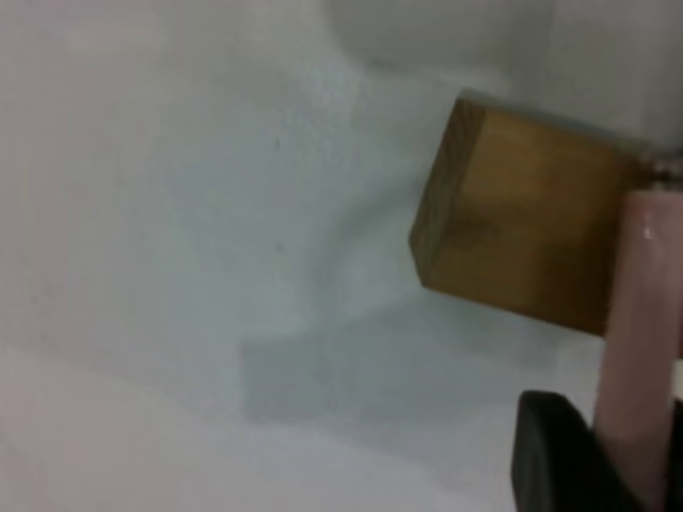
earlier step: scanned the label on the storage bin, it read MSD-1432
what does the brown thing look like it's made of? it looks like it's made of wood.
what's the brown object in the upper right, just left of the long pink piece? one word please block
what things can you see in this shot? brown block, long pink piece, black part, pale surface
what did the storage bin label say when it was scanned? the bin label read MSD-1432.
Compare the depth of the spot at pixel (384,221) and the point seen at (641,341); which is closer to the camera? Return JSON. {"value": "point seen at (641,341)"}
